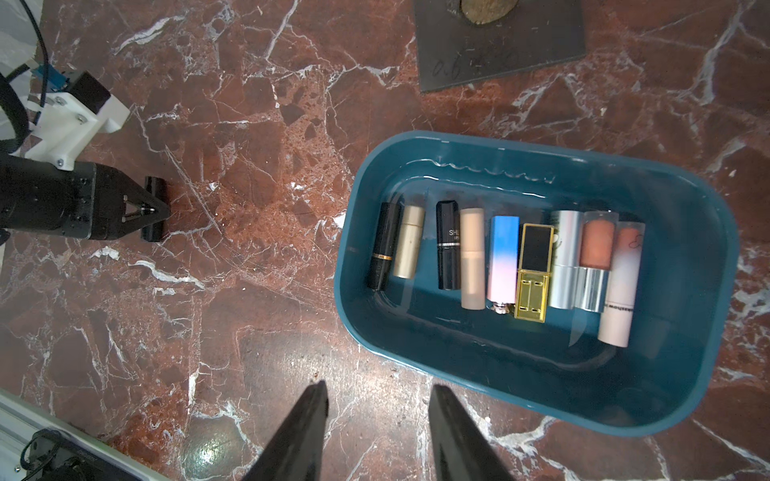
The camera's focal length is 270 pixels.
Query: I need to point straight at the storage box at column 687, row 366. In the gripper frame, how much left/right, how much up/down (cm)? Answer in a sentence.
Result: You'd move 19.4cm to the right and 5.3cm down.
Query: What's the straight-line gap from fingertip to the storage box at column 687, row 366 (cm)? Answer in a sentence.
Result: That's about 21.0cm.
